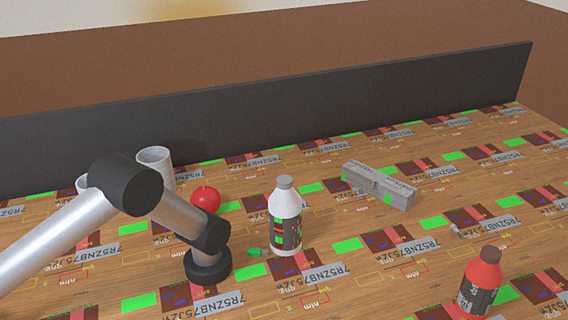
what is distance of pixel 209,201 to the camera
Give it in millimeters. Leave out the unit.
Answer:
917
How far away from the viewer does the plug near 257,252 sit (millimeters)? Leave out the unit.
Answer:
840
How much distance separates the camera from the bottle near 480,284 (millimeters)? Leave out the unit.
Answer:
669
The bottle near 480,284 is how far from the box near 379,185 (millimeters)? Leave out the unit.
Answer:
345
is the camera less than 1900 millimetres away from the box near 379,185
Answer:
yes
